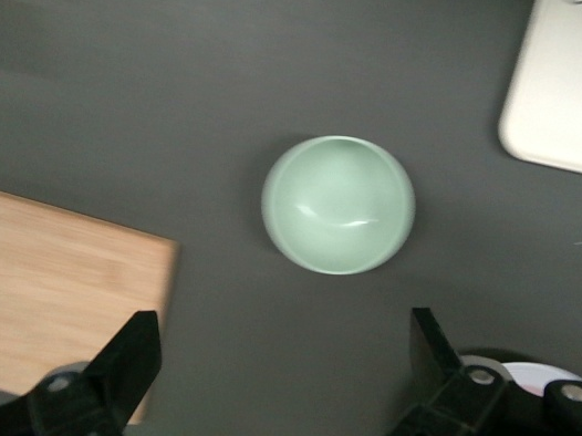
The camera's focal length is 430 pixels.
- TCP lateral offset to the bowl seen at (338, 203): 0.036 m right
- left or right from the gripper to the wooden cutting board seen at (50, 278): left
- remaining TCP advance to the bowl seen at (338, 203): 0.288 m
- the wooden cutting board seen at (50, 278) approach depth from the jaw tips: 0.310 m
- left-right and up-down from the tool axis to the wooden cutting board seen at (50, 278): 0.287 m left, 0.082 m down
